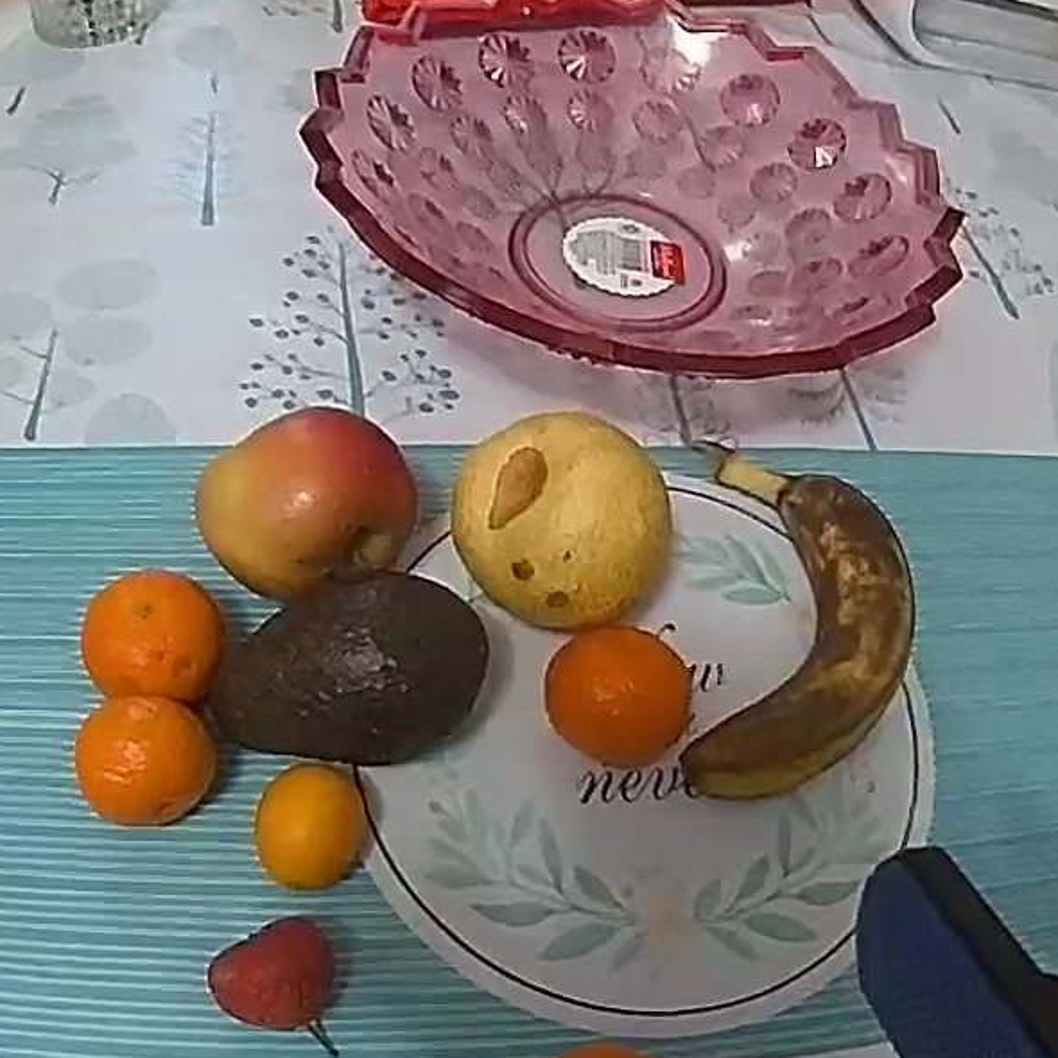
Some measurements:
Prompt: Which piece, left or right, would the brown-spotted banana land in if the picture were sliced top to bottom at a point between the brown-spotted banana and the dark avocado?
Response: right

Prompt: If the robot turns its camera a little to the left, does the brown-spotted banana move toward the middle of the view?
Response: no

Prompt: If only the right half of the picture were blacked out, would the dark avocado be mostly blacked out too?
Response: no

